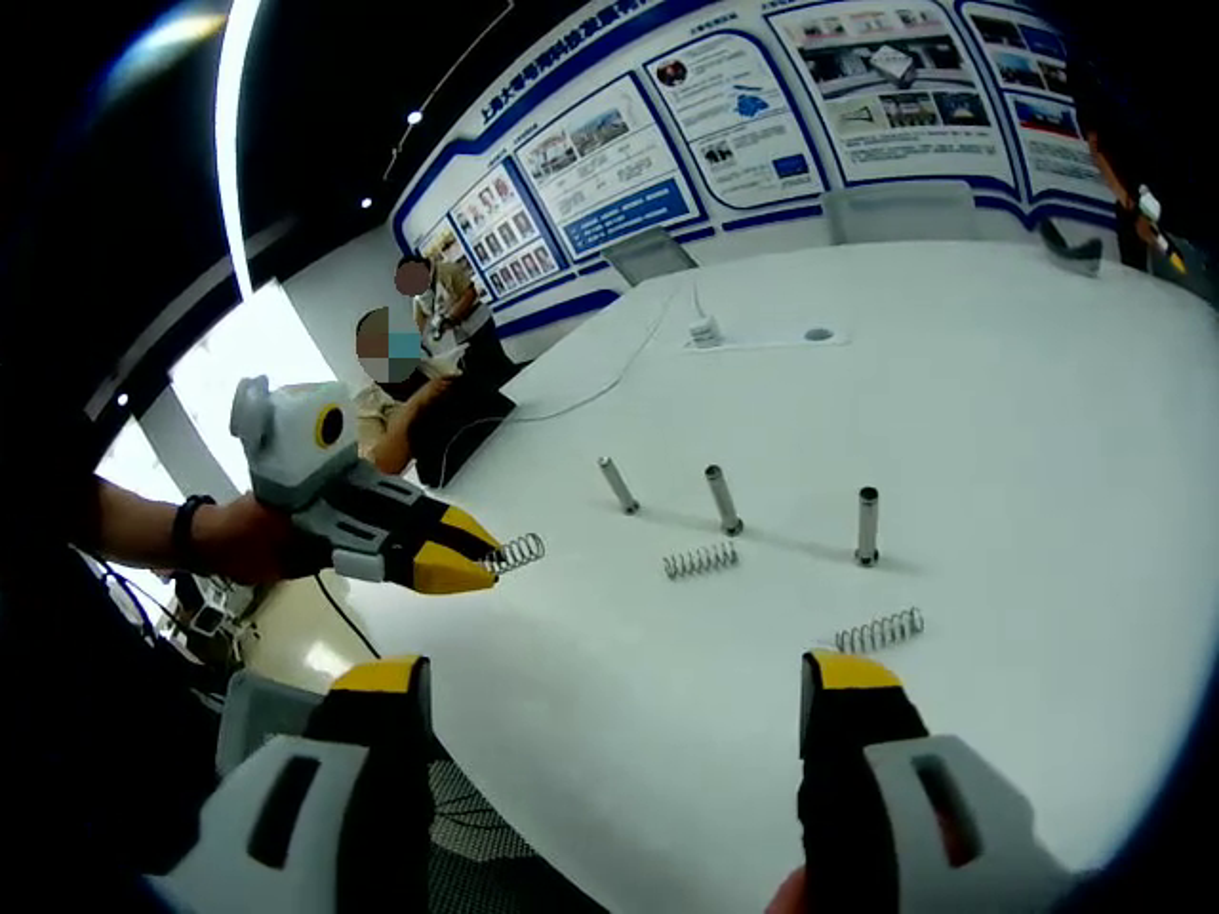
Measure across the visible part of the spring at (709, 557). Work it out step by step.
True span: about 5.4 cm
Opposite edges: (663, 568), (736, 552)
Span in the image = sqrt((736 - 663)^2 + (568 - 552)^2) = 75 px
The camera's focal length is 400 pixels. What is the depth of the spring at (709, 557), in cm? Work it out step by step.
Distance from the camera = focal length * true span / span in the image = 400 * 5.4 / 75 = 28.8 cm
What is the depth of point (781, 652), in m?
0.201
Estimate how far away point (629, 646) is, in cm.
25.0
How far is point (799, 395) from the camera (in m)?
0.384
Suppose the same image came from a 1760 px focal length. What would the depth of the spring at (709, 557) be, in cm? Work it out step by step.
Distance from the camera = focal length * true span / span in the image = 1760 * 5.4 / 75 = 126.7 cm
